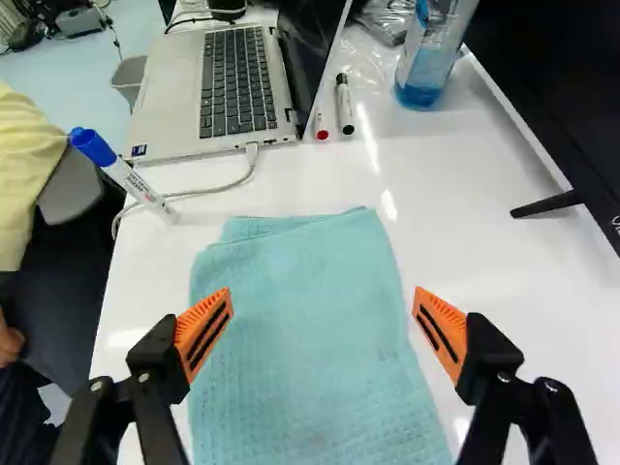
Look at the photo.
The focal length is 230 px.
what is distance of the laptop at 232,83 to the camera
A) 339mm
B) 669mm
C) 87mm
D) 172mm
A
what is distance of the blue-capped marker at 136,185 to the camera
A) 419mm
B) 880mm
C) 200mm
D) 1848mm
C
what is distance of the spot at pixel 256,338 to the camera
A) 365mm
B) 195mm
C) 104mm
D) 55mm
B
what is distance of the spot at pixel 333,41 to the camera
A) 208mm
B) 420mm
A
